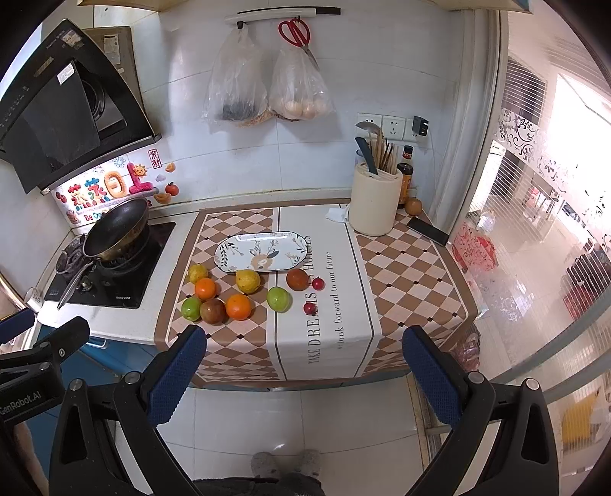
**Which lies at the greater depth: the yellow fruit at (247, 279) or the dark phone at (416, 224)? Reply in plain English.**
It's the dark phone.

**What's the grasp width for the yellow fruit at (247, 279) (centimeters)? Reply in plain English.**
About 6.2 centimeters.

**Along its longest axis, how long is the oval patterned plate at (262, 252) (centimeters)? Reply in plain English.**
Roughly 27.8 centimeters at its longest.

